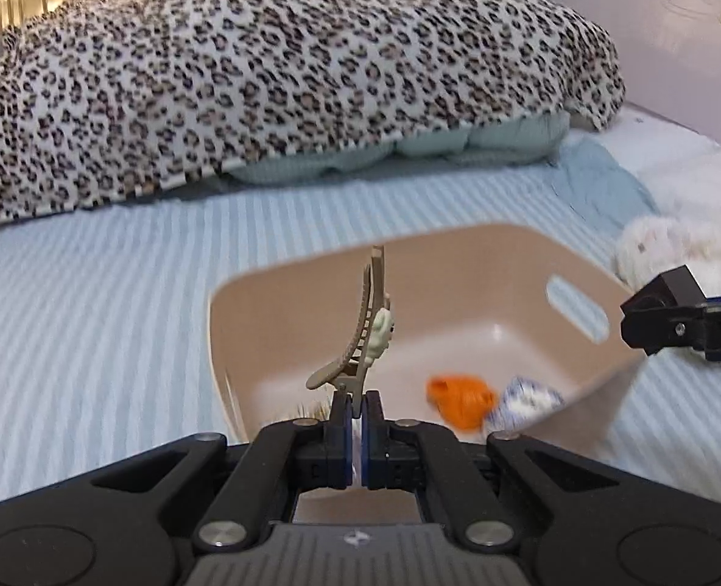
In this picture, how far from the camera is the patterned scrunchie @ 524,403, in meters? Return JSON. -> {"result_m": 0.337}
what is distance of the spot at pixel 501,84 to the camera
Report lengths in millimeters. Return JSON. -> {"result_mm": 693}
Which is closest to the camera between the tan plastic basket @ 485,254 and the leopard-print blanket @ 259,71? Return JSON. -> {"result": "tan plastic basket"}
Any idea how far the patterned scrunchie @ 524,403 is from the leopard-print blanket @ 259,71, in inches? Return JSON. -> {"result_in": 21.9}
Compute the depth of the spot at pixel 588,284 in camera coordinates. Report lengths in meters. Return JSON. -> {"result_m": 0.341}
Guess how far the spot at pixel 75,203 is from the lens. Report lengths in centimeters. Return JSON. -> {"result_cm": 61.4}
